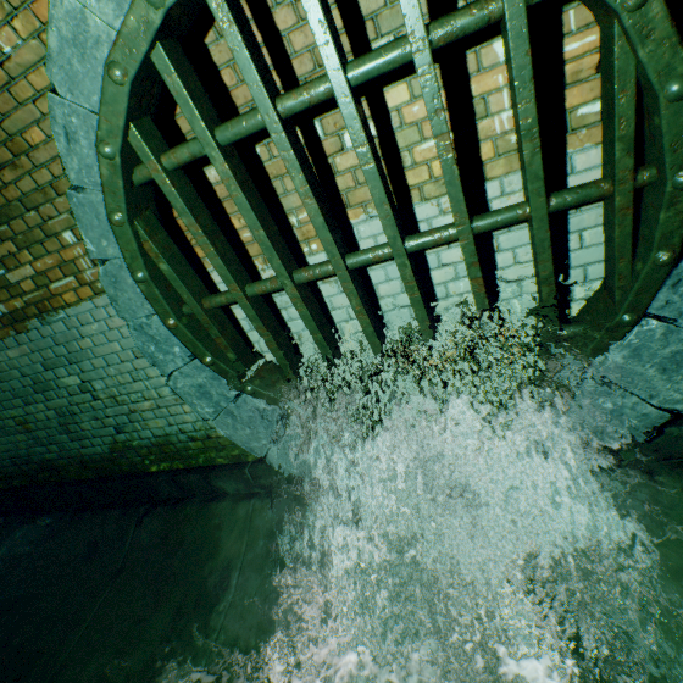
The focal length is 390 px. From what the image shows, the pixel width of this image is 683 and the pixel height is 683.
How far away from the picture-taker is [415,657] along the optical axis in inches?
82.8

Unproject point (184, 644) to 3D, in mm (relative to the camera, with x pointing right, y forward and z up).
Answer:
(-1037, 2659, -2011)

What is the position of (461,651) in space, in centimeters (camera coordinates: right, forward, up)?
(63, 204, -161)

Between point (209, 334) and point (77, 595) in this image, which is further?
point (77, 595)

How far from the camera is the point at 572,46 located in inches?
62.4

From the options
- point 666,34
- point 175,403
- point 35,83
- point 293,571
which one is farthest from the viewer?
point 175,403

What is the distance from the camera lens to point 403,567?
2467 mm

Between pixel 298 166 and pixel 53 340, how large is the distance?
2812 millimetres

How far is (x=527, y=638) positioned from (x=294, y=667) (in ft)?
4.27

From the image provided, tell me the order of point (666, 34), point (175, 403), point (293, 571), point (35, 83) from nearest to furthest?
point (666, 34) < point (35, 83) < point (293, 571) < point (175, 403)

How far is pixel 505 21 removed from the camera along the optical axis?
121cm

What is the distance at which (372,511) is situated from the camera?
9.03 feet

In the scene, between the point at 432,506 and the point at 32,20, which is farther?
the point at 432,506

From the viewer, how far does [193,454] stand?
3464 mm

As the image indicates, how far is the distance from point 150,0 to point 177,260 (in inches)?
44.3

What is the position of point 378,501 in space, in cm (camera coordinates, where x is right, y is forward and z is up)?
(27, 277, -113)

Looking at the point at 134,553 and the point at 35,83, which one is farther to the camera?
the point at 134,553

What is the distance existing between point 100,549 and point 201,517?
1113 millimetres

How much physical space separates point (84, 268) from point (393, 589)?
2974mm

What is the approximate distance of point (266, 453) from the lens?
278 centimetres

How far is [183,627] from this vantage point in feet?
9.06

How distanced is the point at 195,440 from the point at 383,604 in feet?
6.37

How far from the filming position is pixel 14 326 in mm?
3279
